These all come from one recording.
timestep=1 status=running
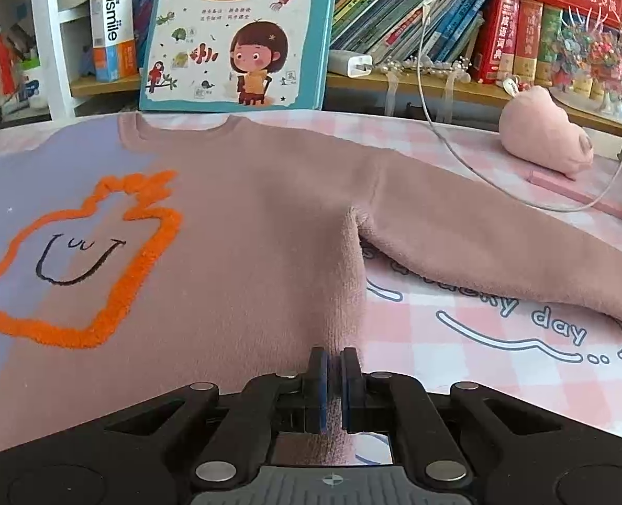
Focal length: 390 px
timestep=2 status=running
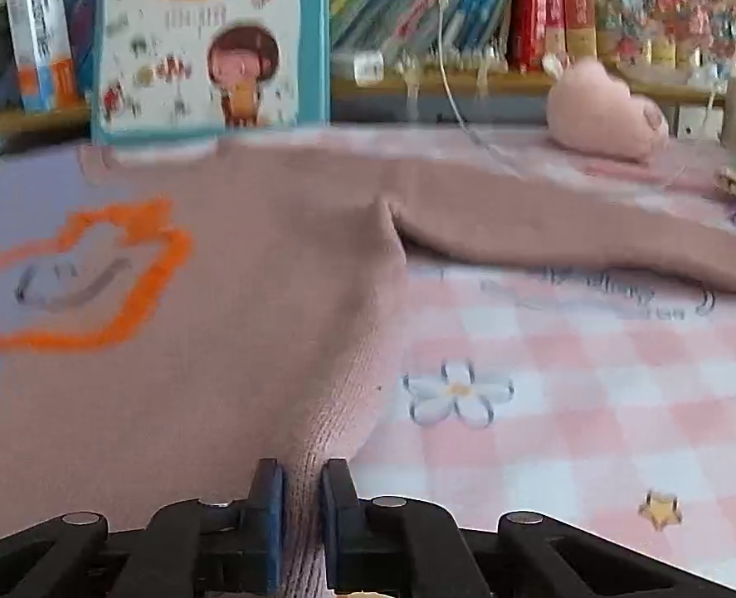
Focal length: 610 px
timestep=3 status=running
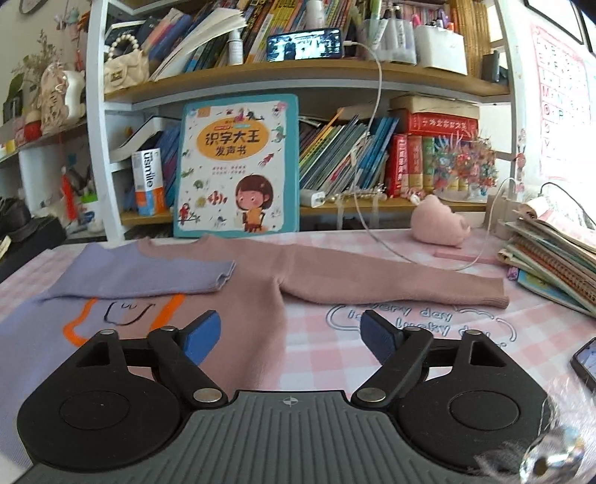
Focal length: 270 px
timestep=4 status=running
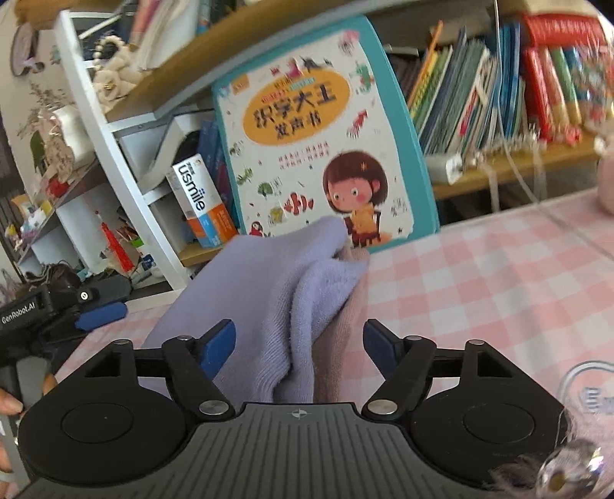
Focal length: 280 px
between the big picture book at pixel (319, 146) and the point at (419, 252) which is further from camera the big picture book at pixel (319, 146)
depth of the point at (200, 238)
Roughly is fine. about 448 mm
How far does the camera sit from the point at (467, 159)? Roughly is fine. about 302 mm
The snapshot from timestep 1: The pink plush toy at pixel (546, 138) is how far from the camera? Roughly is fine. about 329 mm
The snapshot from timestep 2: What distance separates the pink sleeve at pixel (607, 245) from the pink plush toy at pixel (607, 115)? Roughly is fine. about 197 mm
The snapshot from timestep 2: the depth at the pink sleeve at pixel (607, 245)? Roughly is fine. about 338 mm
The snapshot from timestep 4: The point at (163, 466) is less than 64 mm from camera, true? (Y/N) Y
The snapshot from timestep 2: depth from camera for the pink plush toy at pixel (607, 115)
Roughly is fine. about 478 mm
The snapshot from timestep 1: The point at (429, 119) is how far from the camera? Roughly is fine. about 419 mm
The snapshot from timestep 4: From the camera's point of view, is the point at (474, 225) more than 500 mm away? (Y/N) N
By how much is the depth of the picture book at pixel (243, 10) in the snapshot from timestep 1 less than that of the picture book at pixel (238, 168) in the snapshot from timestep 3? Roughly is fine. 98 mm
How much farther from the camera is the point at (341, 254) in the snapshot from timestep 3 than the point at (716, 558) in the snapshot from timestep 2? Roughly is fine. 231 mm
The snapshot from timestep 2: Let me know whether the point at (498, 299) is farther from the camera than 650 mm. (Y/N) N
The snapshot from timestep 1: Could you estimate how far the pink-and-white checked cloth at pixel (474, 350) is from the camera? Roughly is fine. about 180 mm
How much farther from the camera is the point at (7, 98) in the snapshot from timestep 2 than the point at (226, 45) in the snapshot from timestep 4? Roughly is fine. 333 mm
